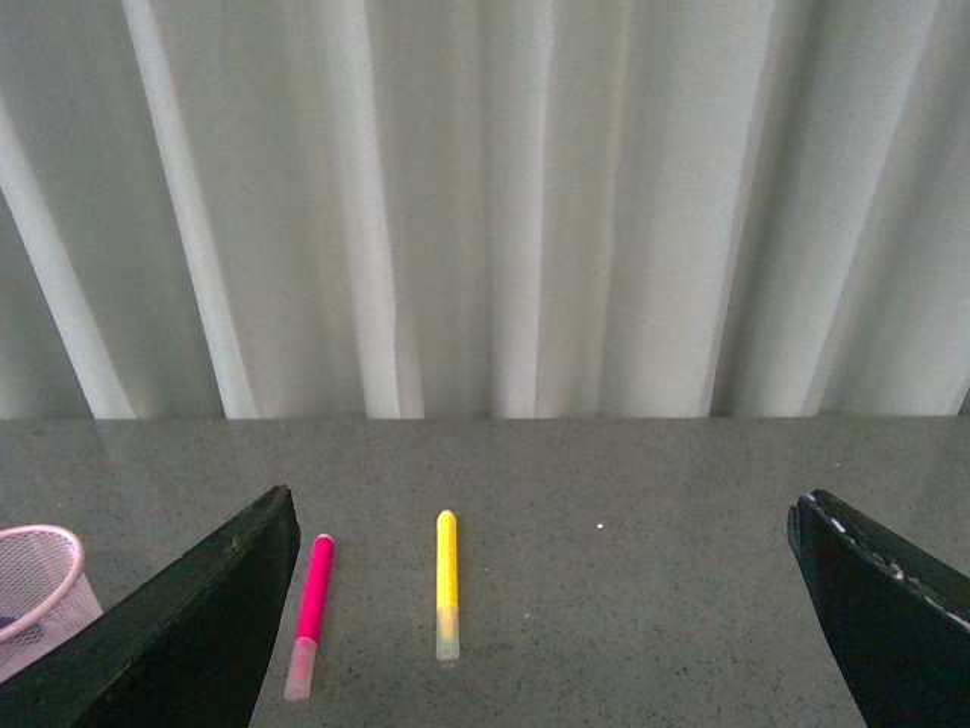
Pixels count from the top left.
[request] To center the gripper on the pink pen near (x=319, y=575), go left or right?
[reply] Left
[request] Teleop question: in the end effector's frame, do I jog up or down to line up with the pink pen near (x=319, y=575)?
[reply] Down
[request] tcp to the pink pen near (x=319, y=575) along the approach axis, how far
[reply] 23.2 centimetres
